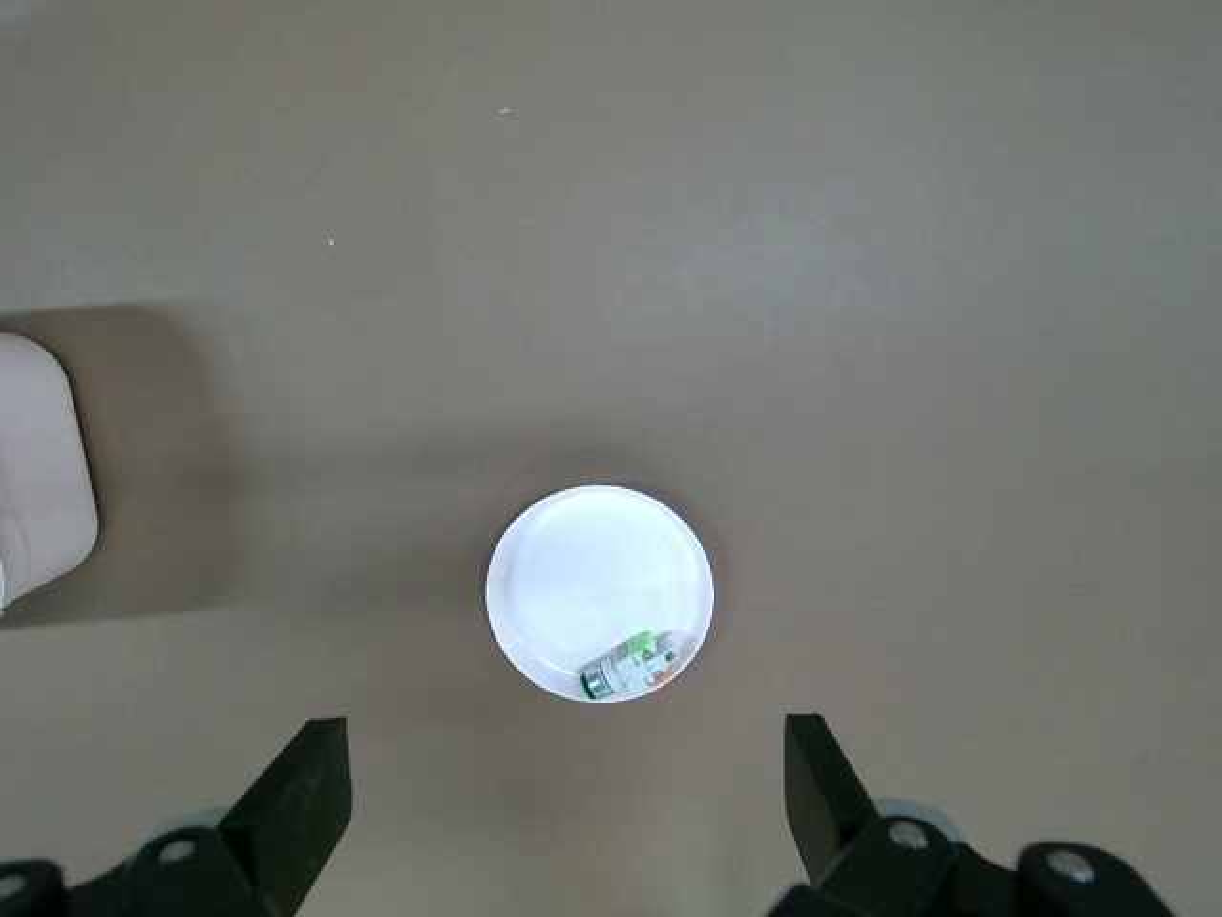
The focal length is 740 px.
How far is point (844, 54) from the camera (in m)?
0.54
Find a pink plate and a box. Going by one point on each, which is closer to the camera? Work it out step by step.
Pink plate: at (573, 564), depth ≈ 60.5 cm
Box: at (39, 478), depth ≈ 53.5 cm
Compare the depths: 53.5 < 60.5
Closer: box
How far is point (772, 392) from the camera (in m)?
0.58
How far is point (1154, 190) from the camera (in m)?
0.55
